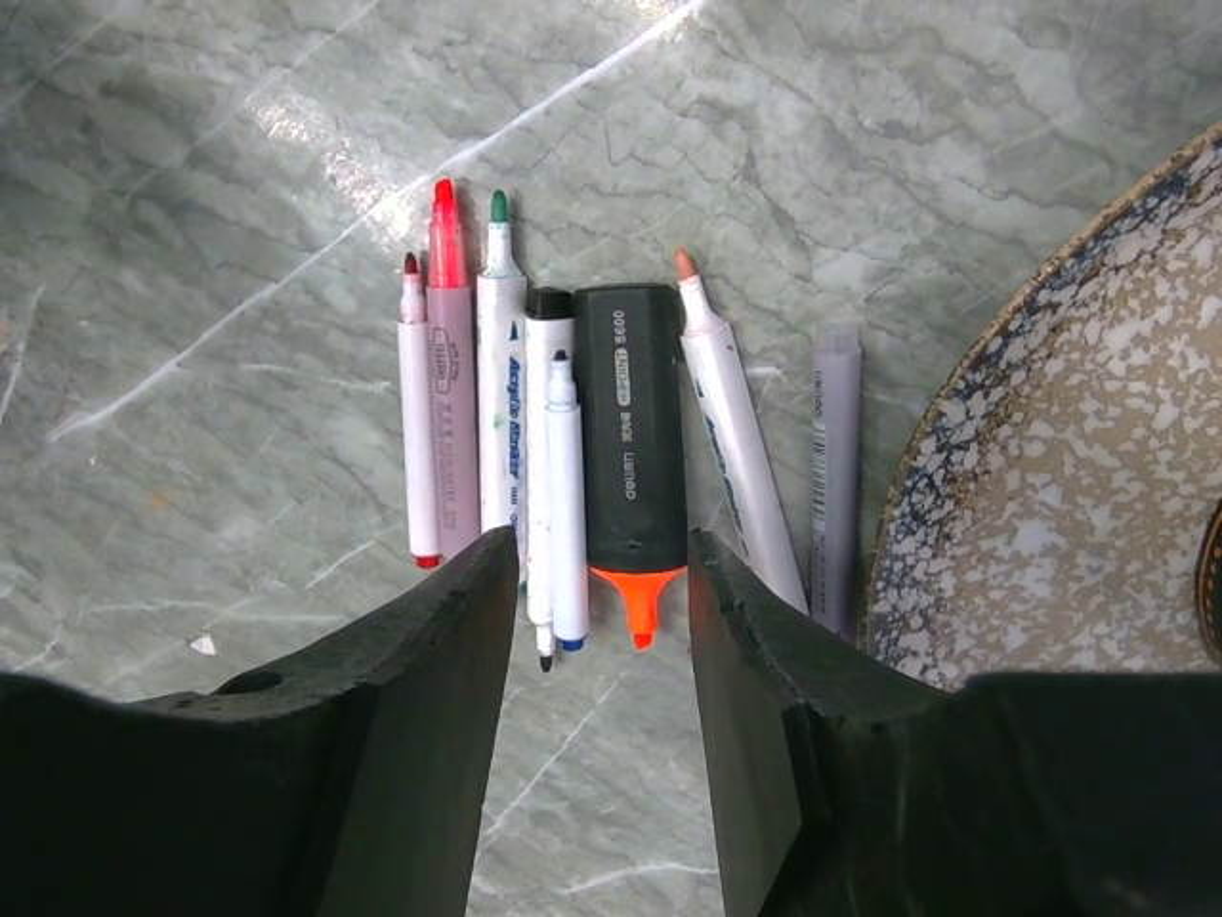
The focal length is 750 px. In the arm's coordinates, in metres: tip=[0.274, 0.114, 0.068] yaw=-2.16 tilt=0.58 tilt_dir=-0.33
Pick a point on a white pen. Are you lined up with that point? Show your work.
White pen: pixel (707, 339)
Where the gripper would land: (634, 475)
Error right in the picture ≈ 0.017 m
Error up in the picture ≈ 0.034 m
Picture right, in the arm's axes = (cos(yaw), sin(yaw)) = (cos(-2.16), sin(-2.16)) = (-0.556, -0.831)
Picture up, in the arm's axes = (-sin(yaw), cos(yaw)) = (0.831, -0.556)
Move = error right * picture right + error up * picture up = 0.017 * (-0.556, -0.831) + 0.034 * (0.831, -0.556) = (0.019, -0.033) m
Goal = tip + move = (0.274, 0.114) + (0.019, -0.033) = (0.293, 0.081) m
Distance to move = sqrt(0.019^2 + (-0.033)^2) = 0.038 m
Lined up (within 0.02 m)? 0.038 >= 0.02, so no
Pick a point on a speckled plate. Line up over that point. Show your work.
Speckled plate: pixel (1058, 486)
Where the gripper would land: (634, 475)
Error right in the picture ≈ 0.102 m
Error up in the picture ≈ 0.001 m
Picture right, in the arm's axes = (cos(yaw), sin(yaw)) = (cos(-2.16), sin(-2.16)) = (-0.556, -0.831)
Picture up, in the arm's axes = (-sin(yaw), cos(yaw)) = (0.831, -0.556)
Move = error right * picture right + error up * picture up = 0.102 * (-0.556, -0.831) + 0.001 * (0.831, -0.556) = (-0.056, -0.085) m
Goal = tip + move = (0.274, 0.114) + (-0.056, -0.085) = (0.218, 0.029) m
Distance to move = sqrt((-0.056)^2 + (-0.085)^2) = 0.102 m
Lined up to begin with (within 0.02 m)? 0.102 >= 0.02, so no
